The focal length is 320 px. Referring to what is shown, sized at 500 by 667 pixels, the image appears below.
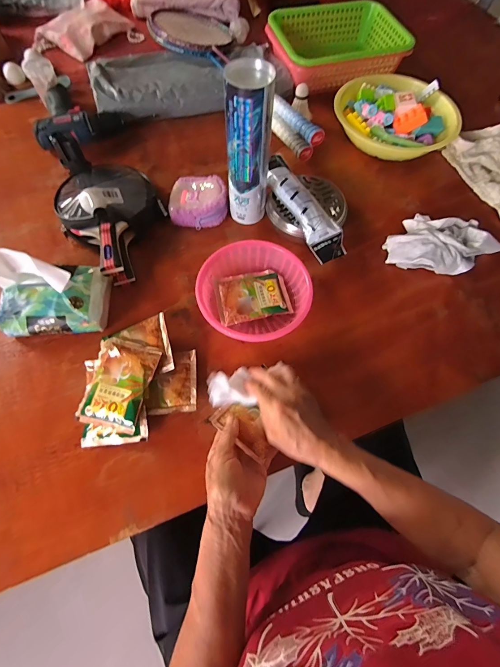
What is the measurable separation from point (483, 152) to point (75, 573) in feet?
4.848

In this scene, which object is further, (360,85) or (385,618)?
(360,85)

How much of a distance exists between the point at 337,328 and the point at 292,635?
36.8cm

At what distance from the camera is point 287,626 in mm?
279

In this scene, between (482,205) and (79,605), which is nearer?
(482,205)

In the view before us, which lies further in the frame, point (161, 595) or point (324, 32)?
point (324, 32)

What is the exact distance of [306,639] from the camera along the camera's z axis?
25.8 cm

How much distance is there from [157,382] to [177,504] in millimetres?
156

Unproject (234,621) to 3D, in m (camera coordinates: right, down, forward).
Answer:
(-0.015, 0.274, 0.312)

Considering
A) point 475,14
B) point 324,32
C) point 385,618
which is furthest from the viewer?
point 475,14

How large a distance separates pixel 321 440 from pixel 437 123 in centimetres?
69.1

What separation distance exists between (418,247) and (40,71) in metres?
0.833

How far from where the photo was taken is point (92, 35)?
77.2 centimetres

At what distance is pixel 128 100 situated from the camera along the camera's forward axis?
653mm

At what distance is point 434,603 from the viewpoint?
9.47 inches

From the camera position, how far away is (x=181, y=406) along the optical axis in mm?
438

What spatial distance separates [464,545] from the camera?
317 mm

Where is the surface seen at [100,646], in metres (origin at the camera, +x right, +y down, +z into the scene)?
(-0.413, 0.864, 0.917)

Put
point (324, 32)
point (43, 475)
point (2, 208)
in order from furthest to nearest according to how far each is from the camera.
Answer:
point (324, 32) → point (2, 208) → point (43, 475)

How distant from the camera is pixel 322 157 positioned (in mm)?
657

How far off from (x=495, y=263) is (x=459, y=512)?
443 mm

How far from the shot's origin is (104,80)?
2.153 feet

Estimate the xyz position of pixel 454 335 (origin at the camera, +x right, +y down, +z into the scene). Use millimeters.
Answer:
(331, 3, 505)
